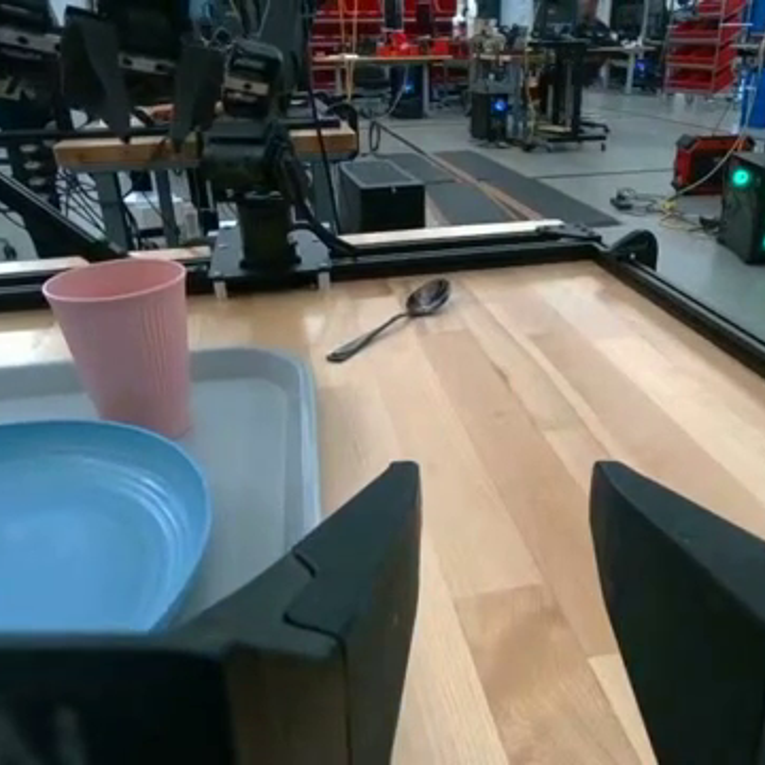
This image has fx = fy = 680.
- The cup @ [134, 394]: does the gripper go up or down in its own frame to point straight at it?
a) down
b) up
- a) down
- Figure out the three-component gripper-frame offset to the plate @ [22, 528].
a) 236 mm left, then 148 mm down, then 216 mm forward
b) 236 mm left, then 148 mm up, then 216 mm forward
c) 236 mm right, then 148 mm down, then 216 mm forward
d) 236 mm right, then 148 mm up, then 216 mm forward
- a) 236 mm left, then 148 mm down, then 216 mm forward
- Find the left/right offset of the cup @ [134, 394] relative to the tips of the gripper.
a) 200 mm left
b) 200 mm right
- a) 200 mm left
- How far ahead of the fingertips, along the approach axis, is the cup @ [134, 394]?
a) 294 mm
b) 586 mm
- a) 294 mm
